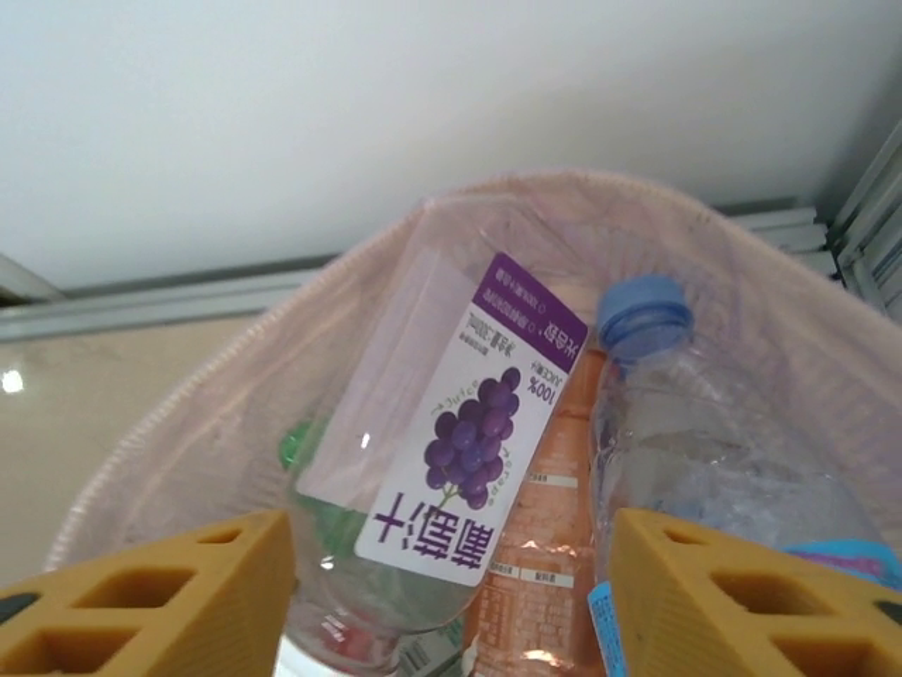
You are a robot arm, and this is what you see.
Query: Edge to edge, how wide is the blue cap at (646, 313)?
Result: 31 millimeters
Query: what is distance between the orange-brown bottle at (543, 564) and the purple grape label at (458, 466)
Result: 44 millimeters
